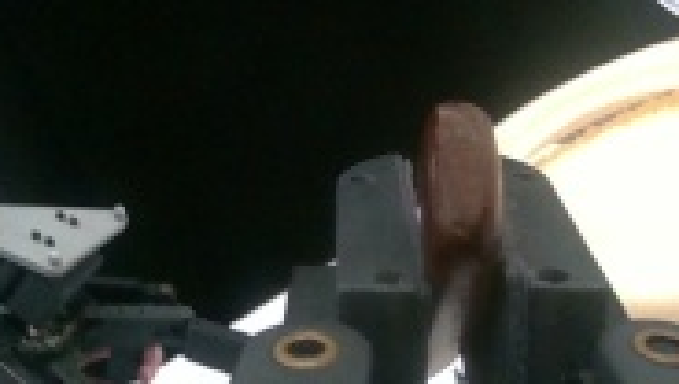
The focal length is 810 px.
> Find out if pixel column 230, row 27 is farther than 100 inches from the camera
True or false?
False
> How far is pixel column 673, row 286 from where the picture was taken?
7.5 inches
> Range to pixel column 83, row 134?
46.6 inches
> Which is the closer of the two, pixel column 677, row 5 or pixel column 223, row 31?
Pixel column 677, row 5
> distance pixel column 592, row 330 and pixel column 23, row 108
46.2 inches
